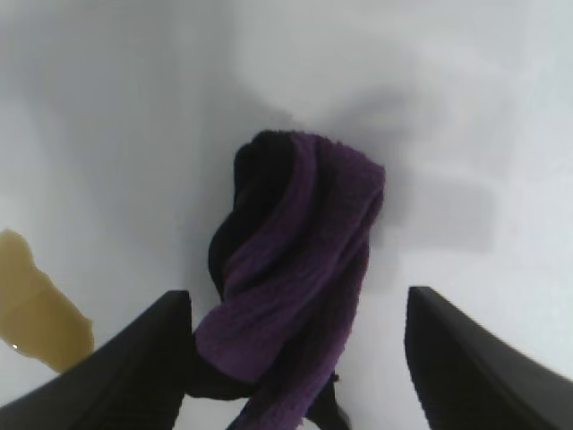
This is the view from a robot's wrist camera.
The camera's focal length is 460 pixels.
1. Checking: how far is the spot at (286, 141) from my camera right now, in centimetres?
12.8 cm
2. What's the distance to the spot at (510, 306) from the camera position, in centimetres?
15.3 cm
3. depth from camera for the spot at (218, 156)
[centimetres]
16.6 cm
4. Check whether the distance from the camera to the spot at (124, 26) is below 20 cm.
yes
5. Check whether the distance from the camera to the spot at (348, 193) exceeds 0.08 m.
yes
